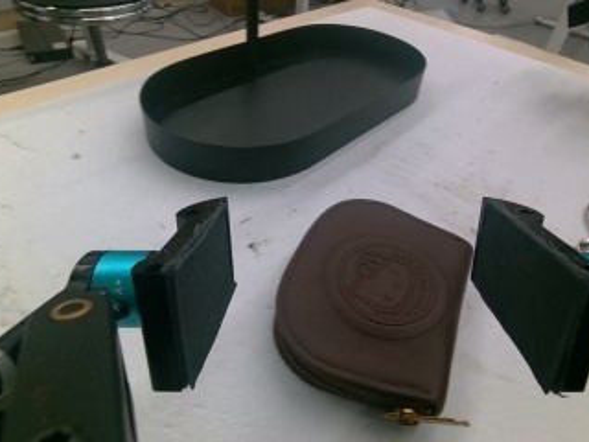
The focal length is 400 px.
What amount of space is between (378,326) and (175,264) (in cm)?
12.0

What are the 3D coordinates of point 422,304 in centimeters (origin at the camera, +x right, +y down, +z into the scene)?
(5.9, 3.9, 18.2)

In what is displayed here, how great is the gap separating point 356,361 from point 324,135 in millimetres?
178

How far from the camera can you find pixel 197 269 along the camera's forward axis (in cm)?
8.4

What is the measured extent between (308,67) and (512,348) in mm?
346

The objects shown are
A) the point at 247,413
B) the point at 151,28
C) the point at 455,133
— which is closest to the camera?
the point at 247,413

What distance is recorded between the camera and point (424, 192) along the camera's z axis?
0.29 meters

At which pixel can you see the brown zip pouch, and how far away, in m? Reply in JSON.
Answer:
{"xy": [374, 301], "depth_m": 0.182}

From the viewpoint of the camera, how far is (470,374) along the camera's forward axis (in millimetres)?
186

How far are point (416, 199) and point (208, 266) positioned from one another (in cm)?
21.9

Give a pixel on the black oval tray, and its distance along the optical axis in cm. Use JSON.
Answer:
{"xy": [280, 96], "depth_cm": 38.1}

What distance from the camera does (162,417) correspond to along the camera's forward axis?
16.8 centimetres

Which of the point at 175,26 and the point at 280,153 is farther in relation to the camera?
the point at 175,26

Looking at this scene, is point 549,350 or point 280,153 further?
point 280,153

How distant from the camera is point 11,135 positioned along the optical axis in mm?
311

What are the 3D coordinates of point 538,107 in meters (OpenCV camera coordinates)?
(0.255, -0.119, 0.401)

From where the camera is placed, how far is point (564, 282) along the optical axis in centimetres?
7.1

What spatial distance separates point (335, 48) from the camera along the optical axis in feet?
1.51

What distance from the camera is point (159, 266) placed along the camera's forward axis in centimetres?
7.5
